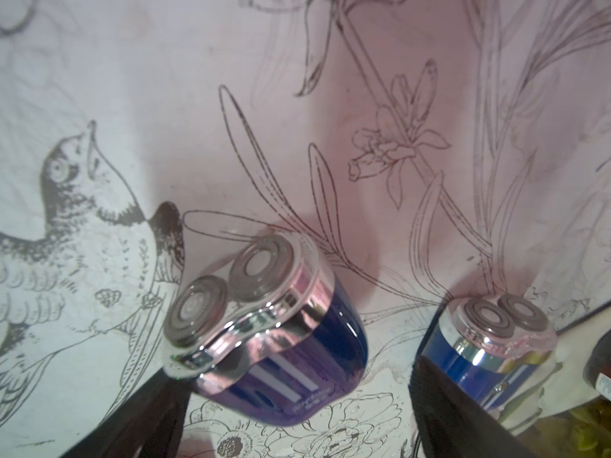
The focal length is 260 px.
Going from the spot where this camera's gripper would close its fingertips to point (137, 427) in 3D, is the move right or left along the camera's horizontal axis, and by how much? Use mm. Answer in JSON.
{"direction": "left", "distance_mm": 39}

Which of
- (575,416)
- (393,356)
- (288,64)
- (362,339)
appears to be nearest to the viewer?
(288,64)

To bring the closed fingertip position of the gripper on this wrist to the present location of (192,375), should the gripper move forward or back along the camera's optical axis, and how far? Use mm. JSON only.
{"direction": "back", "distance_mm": 26}

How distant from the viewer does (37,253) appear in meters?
0.076

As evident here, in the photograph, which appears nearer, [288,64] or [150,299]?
[288,64]

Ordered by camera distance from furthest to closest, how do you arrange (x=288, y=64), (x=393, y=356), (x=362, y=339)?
(x=393, y=356), (x=362, y=339), (x=288, y=64)

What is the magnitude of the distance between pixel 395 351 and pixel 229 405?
0.107 m

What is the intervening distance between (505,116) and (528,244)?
0.244 ft

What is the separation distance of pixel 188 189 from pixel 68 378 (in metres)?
0.090

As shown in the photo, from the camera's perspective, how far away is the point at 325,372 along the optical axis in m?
0.084

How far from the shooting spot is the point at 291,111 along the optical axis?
0.248 feet

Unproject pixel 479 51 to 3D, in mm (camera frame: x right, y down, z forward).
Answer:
(56, -53, 82)

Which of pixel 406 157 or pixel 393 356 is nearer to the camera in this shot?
pixel 406 157

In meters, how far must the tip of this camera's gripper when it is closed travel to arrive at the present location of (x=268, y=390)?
0.021

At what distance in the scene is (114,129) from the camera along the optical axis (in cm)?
6.6

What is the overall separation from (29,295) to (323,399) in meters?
0.102

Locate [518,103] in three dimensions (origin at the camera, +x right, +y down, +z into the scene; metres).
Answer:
(0.079, -0.044, 0.095)

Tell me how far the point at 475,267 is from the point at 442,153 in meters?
0.068

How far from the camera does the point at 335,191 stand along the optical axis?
9.2 centimetres

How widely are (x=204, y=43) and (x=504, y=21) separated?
9.0cm

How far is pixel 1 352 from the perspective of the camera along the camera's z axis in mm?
88

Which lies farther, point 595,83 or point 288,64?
point 595,83

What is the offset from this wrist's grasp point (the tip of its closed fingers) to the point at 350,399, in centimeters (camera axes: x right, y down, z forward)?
(2.9, 5.3, 6.9)

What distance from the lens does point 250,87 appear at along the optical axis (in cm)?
7.0

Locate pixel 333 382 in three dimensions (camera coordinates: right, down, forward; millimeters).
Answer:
(9, 49, 89)

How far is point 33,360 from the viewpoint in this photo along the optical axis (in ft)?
0.303

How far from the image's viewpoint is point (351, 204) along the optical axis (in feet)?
0.317
